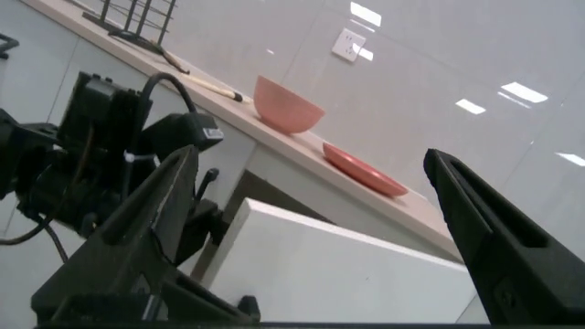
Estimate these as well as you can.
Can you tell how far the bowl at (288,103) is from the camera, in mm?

511 millimeters

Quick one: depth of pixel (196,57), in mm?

1117 millimeters

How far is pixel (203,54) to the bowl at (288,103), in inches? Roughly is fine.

29 inches

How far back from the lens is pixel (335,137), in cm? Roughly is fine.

102 centimeters

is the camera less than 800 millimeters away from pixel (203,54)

no

